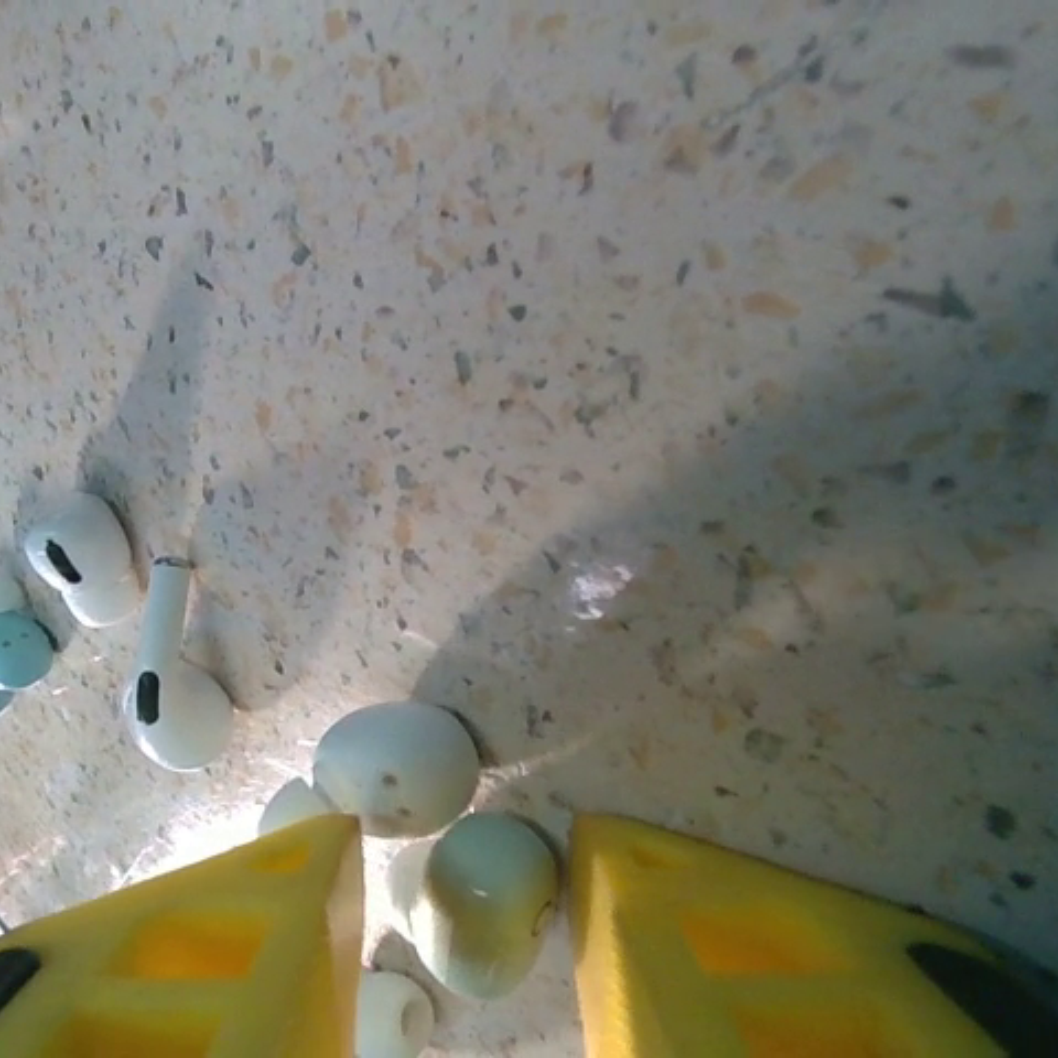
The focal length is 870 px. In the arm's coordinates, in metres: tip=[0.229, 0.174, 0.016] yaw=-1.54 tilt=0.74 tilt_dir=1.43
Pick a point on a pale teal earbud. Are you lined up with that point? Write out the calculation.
Pale teal earbud: pixel (486, 900)
Spot straight below the gripper: (465, 858)
Offset right in the image ≈ 0.004 m
Offset up in the image ≈ -0.003 m
Image right, in the arm's axes = (cos(yaw), sin(yaw)) = (cos(-1.54), sin(-1.54)) = (0.031, -1.000)
Image up, in the arm's axes = (-sin(yaw), cos(yaw)) = (1.000, 0.031)
Move = offset right × image right + offset up × image up = 0.004 × (0.031, -1.000) + (-0.003) × (1.000, 0.031) = (-0.003, -0.004) m
New position = tip + move = (0.229, 0.174) + (-0.003, -0.004) = (0.226, 0.170) m
Distance to move = √((-0.003)² + (-0.004)²) = 0.005 m
Lined up (within 0.02 m)? 0.005 < 0.02, so yes
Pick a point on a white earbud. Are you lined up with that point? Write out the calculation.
White earbud: pixel (395, 765)
Spot straight below the gripper: (465, 858)
Offset right in the image ≈ -0.009 m
Offset up in the image ≈ 0.008 m
Image right, in the arm's axes = (cos(yaw), sin(yaw)) = (cos(-1.54), sin(-1.54)) = (0.031, -1.000)
Image up, in the arm's axes = (-sin(yaw), cos(yaw)) = (1.000, 0.031)
Move = offset right × image right + offset up × image up = -0.009 × (0.031, -1.000) + 0.008 × (1.000, 0.031) = (0.008, 0.009) m
New position = tip + move = (0.229, 0.174) + (0.008, 0.009) = (0.237, 0.183) m
Distance to move = √(0.008² + 0.009²) = 0.012 m
Lined up (within 0.02 m)? 0.012 < 0.02, so yes
